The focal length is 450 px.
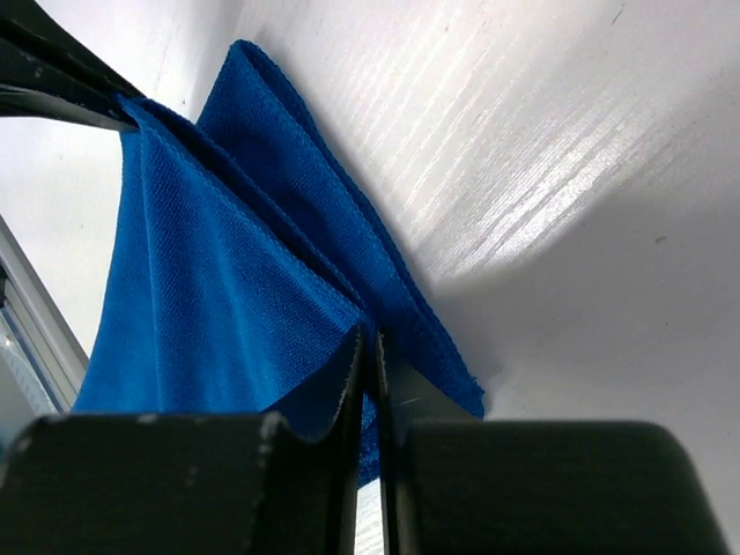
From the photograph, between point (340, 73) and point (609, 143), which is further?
point (340, 73)

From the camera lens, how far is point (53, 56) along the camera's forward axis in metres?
0.119

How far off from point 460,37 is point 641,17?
42mm

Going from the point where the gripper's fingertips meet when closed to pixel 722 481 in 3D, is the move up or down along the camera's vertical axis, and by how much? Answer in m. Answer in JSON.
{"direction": "down", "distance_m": 0.034}

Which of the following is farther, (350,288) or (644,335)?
(350,288)

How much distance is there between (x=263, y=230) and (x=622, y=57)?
11.3cm

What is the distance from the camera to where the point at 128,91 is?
0.143 metres

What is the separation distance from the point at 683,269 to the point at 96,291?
1.079 feet

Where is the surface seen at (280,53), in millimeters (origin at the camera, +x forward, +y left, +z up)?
(157, 33, 77)

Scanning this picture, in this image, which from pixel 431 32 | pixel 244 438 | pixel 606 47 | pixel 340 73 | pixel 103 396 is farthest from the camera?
pixel 103 396

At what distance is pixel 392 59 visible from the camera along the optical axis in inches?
5.21

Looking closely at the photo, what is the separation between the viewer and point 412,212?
0.462 feet

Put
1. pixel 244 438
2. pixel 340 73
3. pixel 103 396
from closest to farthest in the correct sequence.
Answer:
pixel 244 438 < pixel 340 73 < pixel 103 396

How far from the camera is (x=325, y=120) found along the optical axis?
15.2 centimetres

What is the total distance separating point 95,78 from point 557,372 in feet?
0.516

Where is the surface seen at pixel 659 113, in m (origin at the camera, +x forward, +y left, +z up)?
(0.098, -0.063, 0.035)

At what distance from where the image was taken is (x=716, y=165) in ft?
0.309

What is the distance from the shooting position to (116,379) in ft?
0.819

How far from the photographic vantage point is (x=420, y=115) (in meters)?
0.131

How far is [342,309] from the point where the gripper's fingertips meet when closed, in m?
0.011

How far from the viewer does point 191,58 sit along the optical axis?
0.613 feet

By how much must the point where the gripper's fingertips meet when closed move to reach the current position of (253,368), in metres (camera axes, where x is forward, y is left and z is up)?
(0.032, 0.047, -0.021)

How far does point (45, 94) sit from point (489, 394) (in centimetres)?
15.1

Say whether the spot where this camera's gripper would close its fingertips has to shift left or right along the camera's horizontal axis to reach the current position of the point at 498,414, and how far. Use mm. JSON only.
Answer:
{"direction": "right", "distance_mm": 40}

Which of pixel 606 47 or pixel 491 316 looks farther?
pixel 491 316

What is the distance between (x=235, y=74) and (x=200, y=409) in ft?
0.476

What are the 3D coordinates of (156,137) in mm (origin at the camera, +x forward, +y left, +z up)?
(150, 73, 46)
